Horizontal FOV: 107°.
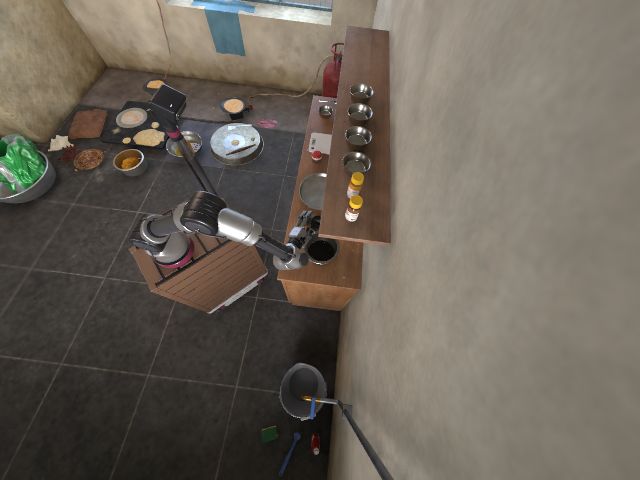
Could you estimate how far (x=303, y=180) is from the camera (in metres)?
1.415

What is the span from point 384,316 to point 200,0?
340.2 cm

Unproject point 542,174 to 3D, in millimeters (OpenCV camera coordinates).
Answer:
(245, -72, 264)

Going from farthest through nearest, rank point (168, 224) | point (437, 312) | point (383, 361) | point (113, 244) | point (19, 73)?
point (19, 73) > point (113, 244) > point (168, 224) > point (383, 361) > point (437, 312)

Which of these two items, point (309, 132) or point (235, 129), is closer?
point (309, 132)

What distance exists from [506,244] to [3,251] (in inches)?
129.68

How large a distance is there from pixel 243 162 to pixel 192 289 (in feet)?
5.178

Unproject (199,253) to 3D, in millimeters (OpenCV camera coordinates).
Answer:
(-583, 65, 1158)

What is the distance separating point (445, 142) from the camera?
504 millimetres

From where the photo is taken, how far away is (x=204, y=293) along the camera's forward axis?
56.46 inches

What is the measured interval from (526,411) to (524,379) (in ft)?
0.099

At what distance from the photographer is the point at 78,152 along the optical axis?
242.6 centimetres

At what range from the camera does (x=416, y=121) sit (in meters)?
0.700

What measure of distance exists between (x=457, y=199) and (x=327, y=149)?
4.027 feet

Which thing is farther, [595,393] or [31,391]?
[31,391]

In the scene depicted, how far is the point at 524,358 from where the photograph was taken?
257mm

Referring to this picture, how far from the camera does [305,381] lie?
1.697 meters

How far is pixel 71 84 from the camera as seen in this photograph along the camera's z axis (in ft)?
8.584

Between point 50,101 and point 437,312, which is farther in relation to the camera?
point 50,101

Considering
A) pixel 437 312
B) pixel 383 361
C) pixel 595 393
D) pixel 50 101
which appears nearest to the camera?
pixel 595 393

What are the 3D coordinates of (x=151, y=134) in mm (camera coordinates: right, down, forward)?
(-1726, -1081, 2454)

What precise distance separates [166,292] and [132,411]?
3.579 feet

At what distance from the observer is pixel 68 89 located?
8.506ft
